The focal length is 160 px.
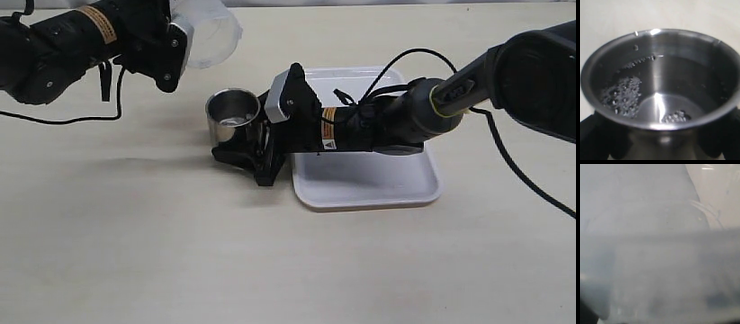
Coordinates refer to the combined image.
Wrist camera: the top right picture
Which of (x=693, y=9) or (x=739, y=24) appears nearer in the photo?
(x=739, y=24)

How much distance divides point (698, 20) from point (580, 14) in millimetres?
273

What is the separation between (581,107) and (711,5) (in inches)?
15.16

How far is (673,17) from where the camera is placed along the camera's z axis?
0.358m

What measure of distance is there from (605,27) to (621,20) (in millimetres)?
43

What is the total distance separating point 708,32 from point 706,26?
0.029 m

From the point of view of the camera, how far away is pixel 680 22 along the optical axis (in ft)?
1.093

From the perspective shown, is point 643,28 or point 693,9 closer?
point 643,28

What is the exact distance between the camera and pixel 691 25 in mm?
322

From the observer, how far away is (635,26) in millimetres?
323

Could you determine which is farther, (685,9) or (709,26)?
(685,9)

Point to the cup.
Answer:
[661,40]

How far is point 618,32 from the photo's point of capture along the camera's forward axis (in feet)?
0.996

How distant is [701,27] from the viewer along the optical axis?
1.031ft

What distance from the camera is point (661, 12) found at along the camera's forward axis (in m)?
0.382

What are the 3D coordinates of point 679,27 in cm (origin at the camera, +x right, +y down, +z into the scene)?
(3.7, -10.2, 31.7)

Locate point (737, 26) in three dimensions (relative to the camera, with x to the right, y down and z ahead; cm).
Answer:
(14.6, -10.1, 31.2)

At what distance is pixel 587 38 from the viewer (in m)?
0.286
